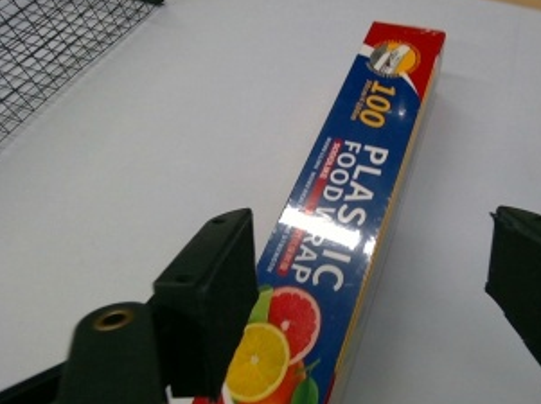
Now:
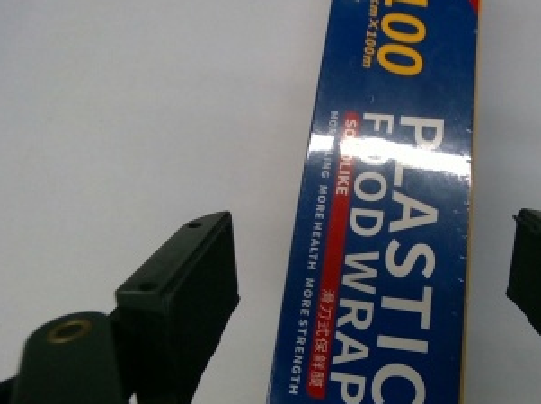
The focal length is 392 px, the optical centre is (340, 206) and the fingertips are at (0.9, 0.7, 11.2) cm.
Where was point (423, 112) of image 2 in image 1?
[378, 144]
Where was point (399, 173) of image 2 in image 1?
[357, 172]
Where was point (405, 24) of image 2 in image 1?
[379, 101]
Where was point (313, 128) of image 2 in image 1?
[315, 144]
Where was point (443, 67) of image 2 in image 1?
[395, 125]
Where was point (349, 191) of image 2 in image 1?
[327, 177]
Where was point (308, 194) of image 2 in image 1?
[304, 175]
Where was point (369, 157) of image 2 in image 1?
[342, 162]
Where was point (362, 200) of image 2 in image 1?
[333, 182]
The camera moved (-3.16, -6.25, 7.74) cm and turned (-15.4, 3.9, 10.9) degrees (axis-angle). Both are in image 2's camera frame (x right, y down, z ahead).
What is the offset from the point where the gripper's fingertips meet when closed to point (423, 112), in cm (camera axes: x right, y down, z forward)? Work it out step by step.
In image 1: (378, 144)
Lens distortion: small
Without the rotation = (378, 144) rotated by (15.4, -3.9, -10.9) degrees = (329, 25)
Shift in x = 329 − 423 = -94 px
Pixels from centre = 329 − 340 = -11 px
Depth = (focal length × move right − pixels from centre × move ahead) ÷ shift = (392 × (-3.16) − (-11) × 7.74) ÷ (-94) = (-1238.72 − (-85.14)) ÷ (-94) = -1153.58 ÷ (-94) = 12.3 cm
Right of the camera = (x − centre x) × depth ÷ focal length = (423 − 340) × 12.3 ÷ 392 = 2.6 cm
Down from the camera = (y − centre y) × depth ÷ focal length = (112 − 206) × 12.3 ÷ 392 = -2.9 cm
Offset = (right, down, depth) − fingertips = (2.6, -2.9, 12.3) − (0.9, 0.7, 11.2) = (1.7, -3.6, 1.1) cm
Between the fingers? no
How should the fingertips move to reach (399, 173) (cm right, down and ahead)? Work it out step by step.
In image 1: (357, 172)
Lens distortion: small
Without the rotation = (357, 172) rotated by (15.4, -3.9, -10.9) degrees = (313, 61)
Shift in y = 61 − 173 = -112 px
Pixels from centre = 61 − 206 = -145 px
Depth = (focal length × move down − pixels from centre × move ahead) ÷ shift = (392 × (-6.25) − (-145) × 7.74) ÷ (-112) = (-2450 − (-1122.3)) ÷ (-112) = -1327.7 ÷ (-112) = 11.9 cm
Right of the camera = (x − centre x) × depth ÷ focal length = (399 − 340) × 11.9 ÷ 392 = 1.8 cm
Down from the camera = (y − centre y) × depth ÷ focal length = (173 − 206) × 11.9 ÷ 392 = -1.0 cm
Offset = (right, down, depth) − fingertips = (1.8, -1.0, 11.9) − (0.9, 0.7, 11.2) = (0.9, -1.7, 0.7) cm
Between the fingers? maybe
